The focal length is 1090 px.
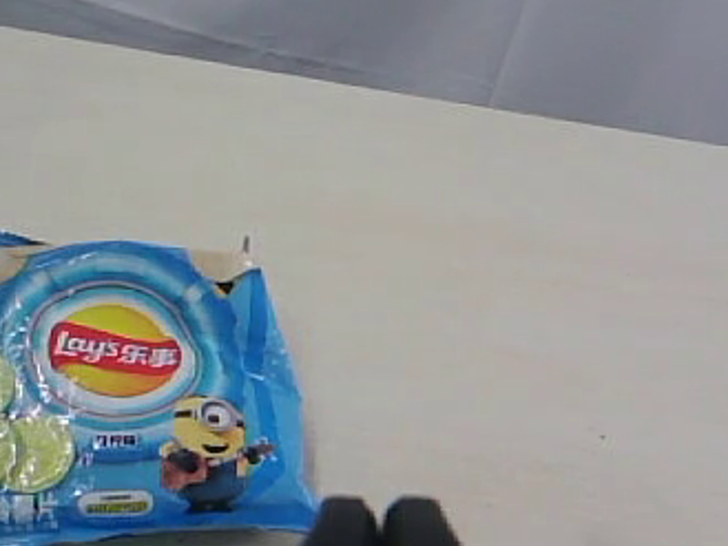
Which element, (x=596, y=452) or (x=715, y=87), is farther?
(x=715, y=87)

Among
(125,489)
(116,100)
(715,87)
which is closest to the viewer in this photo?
(125,489)

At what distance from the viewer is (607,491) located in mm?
411

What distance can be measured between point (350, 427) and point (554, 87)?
553 millimetres

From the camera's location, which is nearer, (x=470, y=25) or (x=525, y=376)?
(x=525, y=376)

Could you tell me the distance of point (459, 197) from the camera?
0.587 meters

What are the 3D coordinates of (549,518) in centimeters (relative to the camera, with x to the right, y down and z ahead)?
(6.8, 8.9, 39.6)

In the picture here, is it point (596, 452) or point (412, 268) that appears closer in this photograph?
point (596, 452)

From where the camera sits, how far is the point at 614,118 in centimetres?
90.6

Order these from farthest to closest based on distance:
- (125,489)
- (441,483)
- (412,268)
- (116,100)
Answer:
(116,100), (412,268), (441,483), (125,489)

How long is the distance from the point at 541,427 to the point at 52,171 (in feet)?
0.900

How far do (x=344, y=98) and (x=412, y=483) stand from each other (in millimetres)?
323

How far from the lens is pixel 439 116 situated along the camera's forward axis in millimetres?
664

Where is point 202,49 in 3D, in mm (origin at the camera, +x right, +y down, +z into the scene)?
(-135, -186, 915)

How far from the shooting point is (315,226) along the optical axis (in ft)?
1.764

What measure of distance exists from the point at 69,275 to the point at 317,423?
4.24 inches

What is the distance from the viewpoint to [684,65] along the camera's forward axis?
88.0 cm

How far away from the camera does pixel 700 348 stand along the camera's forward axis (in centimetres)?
50.4

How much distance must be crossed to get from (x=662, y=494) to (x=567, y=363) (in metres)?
0.078

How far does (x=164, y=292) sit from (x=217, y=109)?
9.78 inches

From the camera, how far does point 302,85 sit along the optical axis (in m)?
0.670

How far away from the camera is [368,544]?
10.3 cm

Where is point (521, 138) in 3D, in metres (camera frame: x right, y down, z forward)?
(0.094, -0.081, 0.660)
